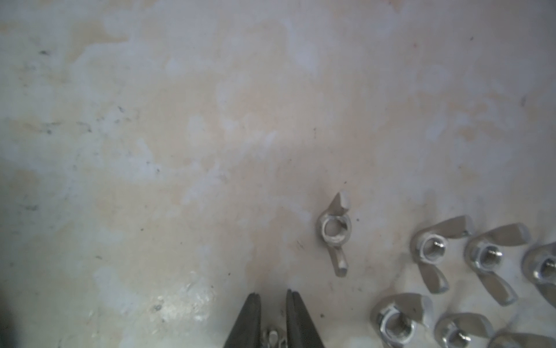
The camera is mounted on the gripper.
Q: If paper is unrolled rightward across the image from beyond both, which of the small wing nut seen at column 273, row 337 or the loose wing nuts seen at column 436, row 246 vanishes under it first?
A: The small wing nut.
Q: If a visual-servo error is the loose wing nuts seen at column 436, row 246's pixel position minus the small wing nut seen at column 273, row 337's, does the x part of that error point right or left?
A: Right.
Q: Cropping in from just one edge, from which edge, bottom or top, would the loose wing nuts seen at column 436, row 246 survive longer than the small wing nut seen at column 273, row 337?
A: Bottom.
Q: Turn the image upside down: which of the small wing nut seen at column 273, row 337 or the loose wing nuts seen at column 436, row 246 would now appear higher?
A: The small wing nut.
